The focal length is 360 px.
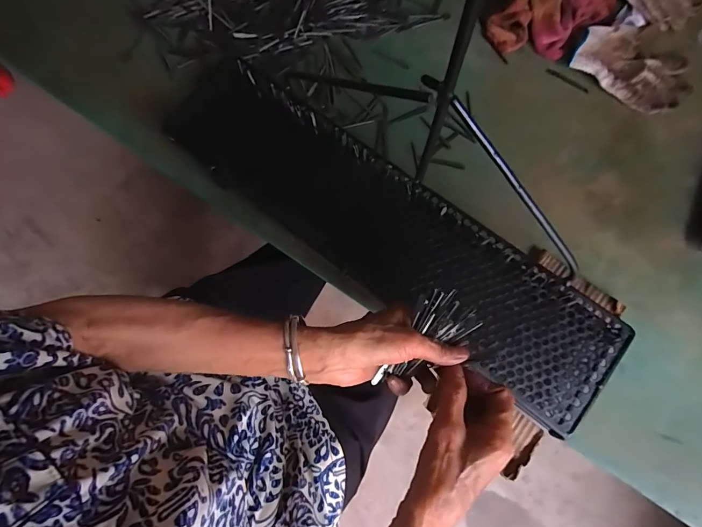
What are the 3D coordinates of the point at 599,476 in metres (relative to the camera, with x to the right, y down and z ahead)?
(0.638, 0.545, 0.921)

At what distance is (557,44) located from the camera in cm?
54.4

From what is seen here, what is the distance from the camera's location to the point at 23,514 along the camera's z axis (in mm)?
169

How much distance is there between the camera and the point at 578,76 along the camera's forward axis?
0.539 m

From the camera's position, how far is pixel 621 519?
924 mm

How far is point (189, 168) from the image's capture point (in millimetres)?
499

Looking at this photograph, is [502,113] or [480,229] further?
[502,113]

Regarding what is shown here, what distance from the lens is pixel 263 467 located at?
1.233 feet

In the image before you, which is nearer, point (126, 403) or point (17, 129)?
point (126, 403)

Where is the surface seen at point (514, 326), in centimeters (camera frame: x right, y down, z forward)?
(18.5, 7.1, 40.5)

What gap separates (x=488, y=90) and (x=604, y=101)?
0.557ft

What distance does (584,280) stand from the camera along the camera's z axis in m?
0.471

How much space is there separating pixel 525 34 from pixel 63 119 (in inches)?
51.45

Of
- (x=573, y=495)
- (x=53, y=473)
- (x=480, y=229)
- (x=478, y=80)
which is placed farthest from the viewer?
(x=573, y=495)

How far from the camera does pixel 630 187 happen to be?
0.497m

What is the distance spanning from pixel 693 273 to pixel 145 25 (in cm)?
89.5

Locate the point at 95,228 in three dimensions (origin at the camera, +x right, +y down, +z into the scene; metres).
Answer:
(-0.818, -0.113, 1.150)

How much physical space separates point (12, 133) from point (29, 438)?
1445 mm

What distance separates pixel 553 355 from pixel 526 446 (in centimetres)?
12.0

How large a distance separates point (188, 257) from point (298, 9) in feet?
2.573

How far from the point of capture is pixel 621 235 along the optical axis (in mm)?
488

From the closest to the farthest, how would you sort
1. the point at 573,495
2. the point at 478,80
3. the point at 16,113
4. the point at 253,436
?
the point at 253,436 → the point at 478,80 → the point at 573,495 → the point at 16,113

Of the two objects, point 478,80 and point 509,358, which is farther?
point 478,80
